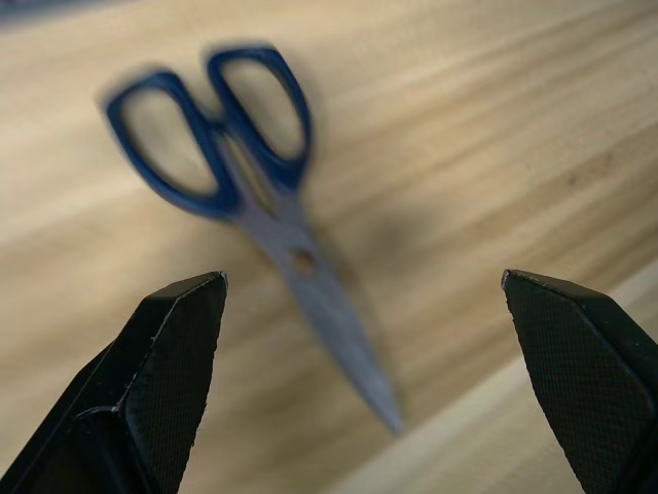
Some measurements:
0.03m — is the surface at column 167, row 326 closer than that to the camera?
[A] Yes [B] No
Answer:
[B]
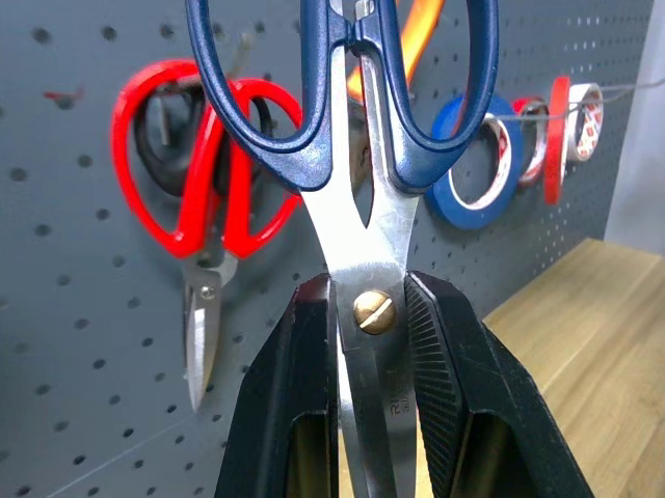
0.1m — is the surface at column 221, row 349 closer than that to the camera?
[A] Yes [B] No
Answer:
[B]
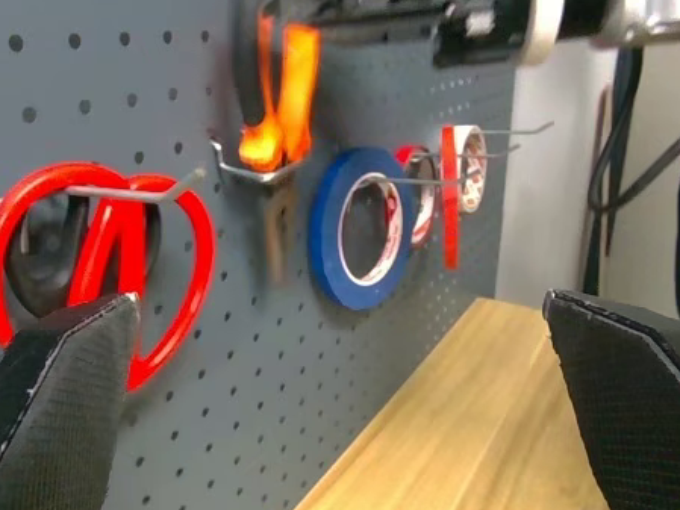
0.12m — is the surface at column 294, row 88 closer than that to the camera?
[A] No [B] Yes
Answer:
[A]
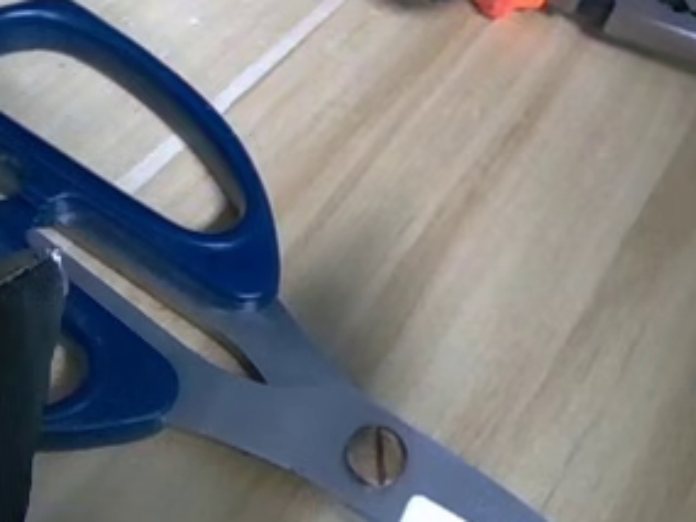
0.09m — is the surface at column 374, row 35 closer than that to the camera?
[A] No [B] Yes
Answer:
[A]
